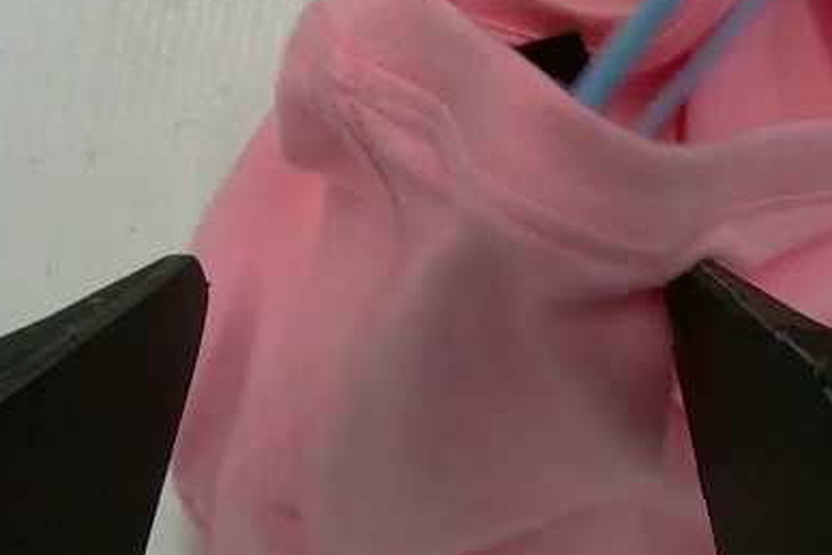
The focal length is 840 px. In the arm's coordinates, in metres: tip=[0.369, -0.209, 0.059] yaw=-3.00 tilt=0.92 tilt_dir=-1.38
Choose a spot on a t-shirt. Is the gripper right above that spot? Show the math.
T-shirt: pixel (479, 367)
Where the gripper would land: (429, 277)
Offset right in the picture ≈ 0.009 m
Offset up in the picture ≈ -0.012 m
Picture right, in the arm's axes = (cos(yaw), sin(yaw)) = (cos(-3.00), sin(-3.00)) = (-0.990, -0.141)
Picture up, in the arm's axes = (-sin(yaw), cos(yaw)) = (0.141, -0.990)
Move = offset right × picture right + offset up × picture up = 0.009 × (-0.990, -0.141) + (-0.012) × (0.141, -0.990) = (-0.011, 0.011) m
Goal = tip + move = (0.369, -0.209) + (-0.011, 0.011) = (0.358, -0.198) m
Distance to move = √((-0.011)² + 0.011²) = 0.016 m
Lined up (within 0.02 m)? 0.016 < 0.02, so yes
